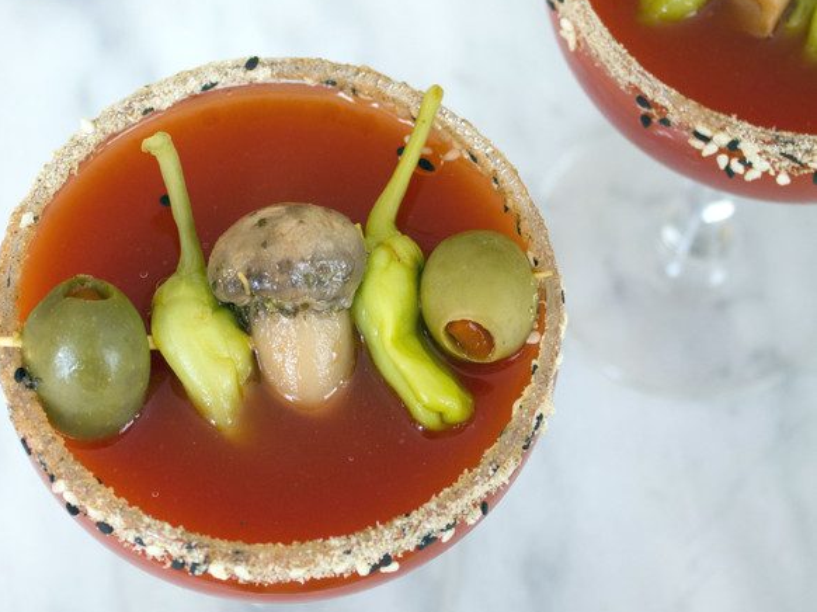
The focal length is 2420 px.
Taking depth into account, what's the distance between the green olive at <87, 357> and the pepperoncini pepper at <400, 301> (cm)? Roughly is fine.
=> 6
Length of the whole mushroom garnish at <294, 294> (cm)? Roughly is fine.
=> 3
Not the length, the width: how wide is the green olive at <87, 357> (cm)? Roughly is fine.
=> 2
is the whole mushroom garnish at <294, 294> over 1 cm wide
=> yes
How long do you think the pepperoncini pepper at <400, 301> is (cm)? Roughly is fine.
=> 6
depth from camera for the whole mushroom garnish at <294, 294>
I need it in cm. Roughly is fine.
=> 41
